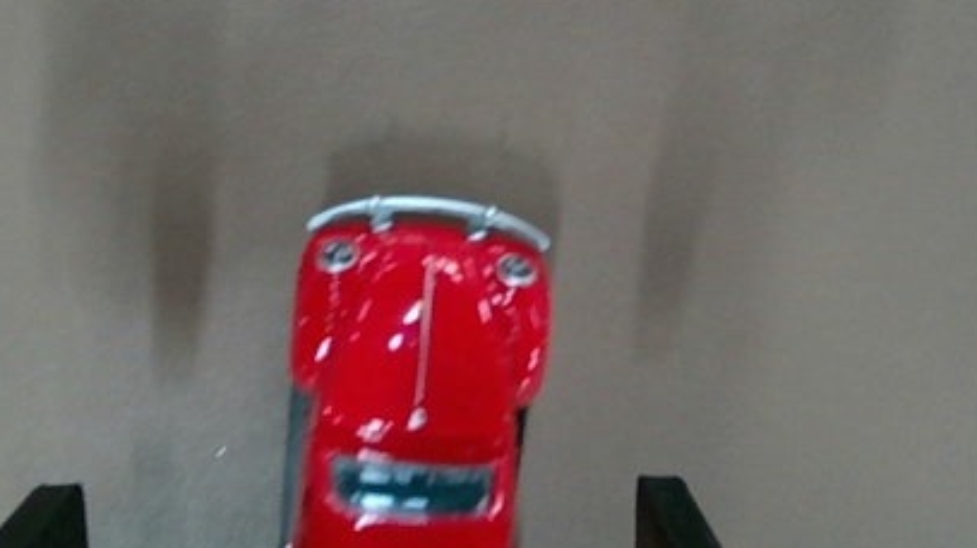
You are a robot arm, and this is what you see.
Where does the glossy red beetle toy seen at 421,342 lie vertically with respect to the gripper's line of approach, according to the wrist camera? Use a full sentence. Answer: For the arm to point straight at the glossy red beetle toy seen at 421,342, its up/down shift in the gripper's own frame is 33 mm up.
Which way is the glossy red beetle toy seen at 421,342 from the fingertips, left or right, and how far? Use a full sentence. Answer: The lateral shift required before the jaws line up with the glossy red beetle toy seen at 421,342 is 10 mm right.
